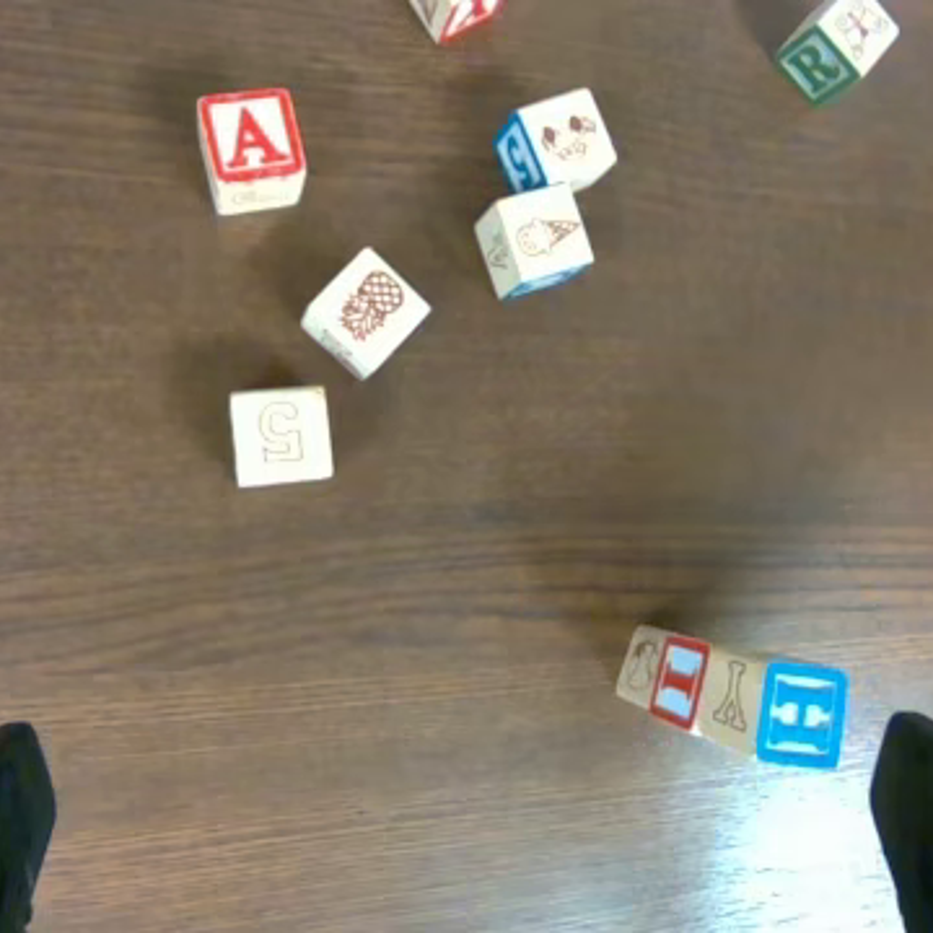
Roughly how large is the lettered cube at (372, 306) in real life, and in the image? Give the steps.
True span ≈ 3.4 cm
Edges: (330, 349), (400, 279)
Span in the image = √((400 - 330)² + (349 - 279)²) = 99 px
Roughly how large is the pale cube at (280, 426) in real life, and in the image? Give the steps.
True span ≈ 3.1 cm
Edges: (277, 389), (285, 484)
Span in the image = √((285 - 277)² + (484 - 389)²) = 95 px
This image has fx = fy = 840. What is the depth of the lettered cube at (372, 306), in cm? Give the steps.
Depth = focal length · true span / span in the image = 840 · 3.4 / 99 = 28.8 cm
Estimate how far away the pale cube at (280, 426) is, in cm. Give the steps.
Depth = focal length · true span / span in the image = 840 · 3.1 / 95 = 27.4 cm
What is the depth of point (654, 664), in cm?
30.9
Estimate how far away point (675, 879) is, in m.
0.34
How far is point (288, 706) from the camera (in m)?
0.30
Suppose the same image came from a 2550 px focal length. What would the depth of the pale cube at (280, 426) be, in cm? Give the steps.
Depth = focal length · true span / span in the image = 2550 · 3.1 / 95 = 83.2 cm
